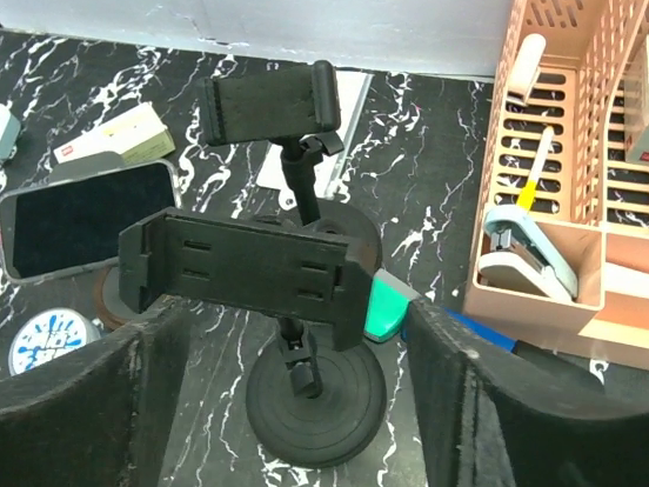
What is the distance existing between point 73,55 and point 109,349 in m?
0.690

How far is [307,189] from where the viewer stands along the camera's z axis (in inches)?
14.61

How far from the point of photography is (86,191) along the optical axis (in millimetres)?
407

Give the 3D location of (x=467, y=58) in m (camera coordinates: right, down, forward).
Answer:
(0.158, -0.205, 0.566)

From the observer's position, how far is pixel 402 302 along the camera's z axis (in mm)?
418

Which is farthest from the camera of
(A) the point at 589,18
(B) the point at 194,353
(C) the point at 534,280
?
(A) the point at 589,18

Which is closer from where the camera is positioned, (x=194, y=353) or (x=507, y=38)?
(x=194, y=353)

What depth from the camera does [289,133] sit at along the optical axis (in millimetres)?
278

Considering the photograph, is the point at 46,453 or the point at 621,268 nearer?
the point at 46,453

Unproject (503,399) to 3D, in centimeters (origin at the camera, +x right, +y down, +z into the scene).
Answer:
(2.8, 2.4, 7.9)

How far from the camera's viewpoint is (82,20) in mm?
676

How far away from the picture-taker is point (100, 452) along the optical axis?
9.4 cm

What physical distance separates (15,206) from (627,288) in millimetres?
477

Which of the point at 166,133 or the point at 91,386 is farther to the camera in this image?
the point at 166,133

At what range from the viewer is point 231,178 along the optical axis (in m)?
0.535

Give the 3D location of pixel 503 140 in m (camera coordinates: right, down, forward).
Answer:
(0.181, -0.104, 0.515)

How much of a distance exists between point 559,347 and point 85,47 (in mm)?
668

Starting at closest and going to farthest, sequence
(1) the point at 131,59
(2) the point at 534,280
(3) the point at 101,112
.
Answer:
(2) the point at 534,280, (3) the point at 101,112, (1) the point at 131,59

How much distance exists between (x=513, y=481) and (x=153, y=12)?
68.3 cm

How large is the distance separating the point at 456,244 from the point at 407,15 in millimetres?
258

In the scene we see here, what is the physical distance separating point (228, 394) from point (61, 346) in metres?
0.134

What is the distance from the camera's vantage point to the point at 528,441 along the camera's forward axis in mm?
70

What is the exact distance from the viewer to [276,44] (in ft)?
2.028
